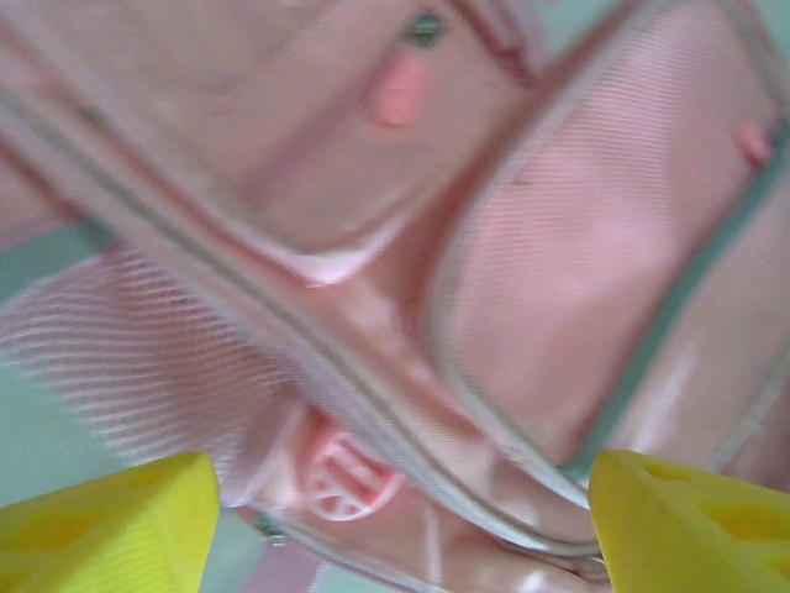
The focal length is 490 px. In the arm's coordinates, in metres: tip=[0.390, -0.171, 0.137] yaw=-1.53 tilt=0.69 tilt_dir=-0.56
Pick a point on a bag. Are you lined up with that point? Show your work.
Bag: pixel (467, 246)
Where the gripper would land if lowered straight down: (314, 425)
Gap right in the picture ~ 0.041 m
Gap up in the picture ~ 0.056 m
Picture right, in the arm's axes = (cos(yaw), sin(yaw)) = (cos(-1.53), sin(-1.53)) = (0.041, -0.999)
Picture up, in the arm's axes = (-sin(yaw), cos(yaw)) = (0.999, 0.041)
Move = gap right * picture right + gap up * picture up = 0.041 * (0.041, -0.999) + 0.056 * (0.999, 0.041) = (0.058, -0.039) m
Target = tip + move = (0.390, -0.171) + (0.058, -0.039) = (0.448, -0.210) m
Distance to move = sqrt(0.058**2 + (-0.039)**2) = 0.070 m
Lined up (within 0.02 m)? 0.070 >= 0.02, so no
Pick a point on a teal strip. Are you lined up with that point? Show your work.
Teal strip: pixel (758, 197)
Where the gripper would land if lowered straight down: (314, 425)
Gap right in the picture ~ 0.193 m
Gap up in the picture ~ 0.088 m
Picture right, in the arm's axes = (cos(yaw), sin(yaw)) = (cos(-1.53), sin(-1.53)) = (0.041, -0.999)
Picture up, in the arm's axes = (-sin(yaw), cos(yaw)) = (0.999, 0.041)
Move = gap right * picture right + gap up * picture up = 0.193 * (0.041, -0.999) + 0.088 * (0.999, 0.041) = (0.096, -0.189) m
Target = tip + move = (0.390, -0.171) + (0.096, -0.189) = (0.486, -0.360) m
Distance to move = sqrt(0.096**2 + (-0.189)**2) = 0.212 m
Lined up (within 0.02 m)? 0.212 >= 0.02, so no
